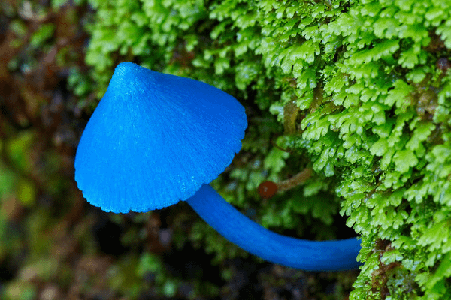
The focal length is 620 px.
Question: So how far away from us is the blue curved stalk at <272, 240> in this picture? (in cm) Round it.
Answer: about 10 cm

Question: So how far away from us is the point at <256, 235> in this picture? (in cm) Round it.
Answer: about 10 cm

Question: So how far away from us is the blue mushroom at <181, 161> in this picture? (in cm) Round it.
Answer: about 9 cm

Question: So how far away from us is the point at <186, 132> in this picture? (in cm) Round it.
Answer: about 9 cm

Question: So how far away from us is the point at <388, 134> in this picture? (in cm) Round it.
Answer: about 8 cm

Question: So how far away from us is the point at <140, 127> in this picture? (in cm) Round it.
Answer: about 9 cm

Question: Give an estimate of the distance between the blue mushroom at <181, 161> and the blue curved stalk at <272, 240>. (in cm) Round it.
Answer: about 2 cm

